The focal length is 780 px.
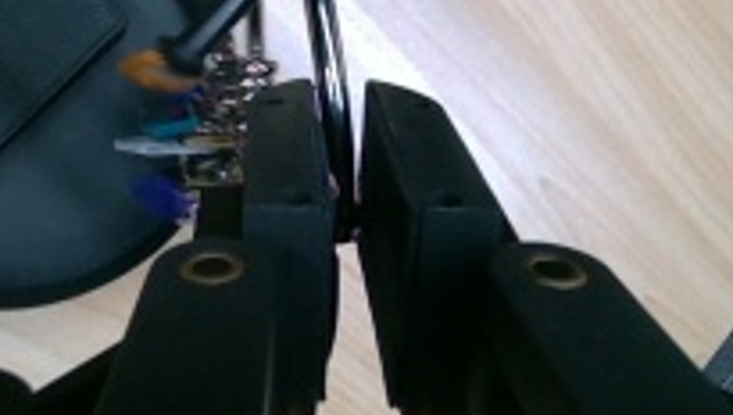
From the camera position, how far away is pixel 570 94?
35.1 centimetres

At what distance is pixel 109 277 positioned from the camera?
0.931 ft

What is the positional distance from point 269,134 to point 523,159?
263 mm

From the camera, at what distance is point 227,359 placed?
0.201 feet

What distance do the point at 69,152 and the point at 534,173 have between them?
0.195m

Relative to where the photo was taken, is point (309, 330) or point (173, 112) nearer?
point (309, 330)

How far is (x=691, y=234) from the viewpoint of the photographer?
1.250 ft

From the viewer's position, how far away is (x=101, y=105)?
27.7cm

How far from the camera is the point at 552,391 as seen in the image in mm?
63

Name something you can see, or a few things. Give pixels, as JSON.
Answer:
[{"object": "key ring", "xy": [305, 33]}]

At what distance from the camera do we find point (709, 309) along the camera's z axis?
0.389m

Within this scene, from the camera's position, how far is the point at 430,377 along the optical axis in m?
0.087

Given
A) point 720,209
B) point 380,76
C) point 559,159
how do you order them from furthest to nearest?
point 720,209 → point 559,159 → point 380,76

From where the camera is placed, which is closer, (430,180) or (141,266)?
(430,180)

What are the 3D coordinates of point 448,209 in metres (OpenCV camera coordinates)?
(0.008, 0.000, 0.079)

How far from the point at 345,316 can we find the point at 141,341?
26.3 cm

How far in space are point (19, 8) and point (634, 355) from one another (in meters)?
0.253

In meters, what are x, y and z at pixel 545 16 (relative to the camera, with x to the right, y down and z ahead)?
(0.077, -0.084, 0.342)
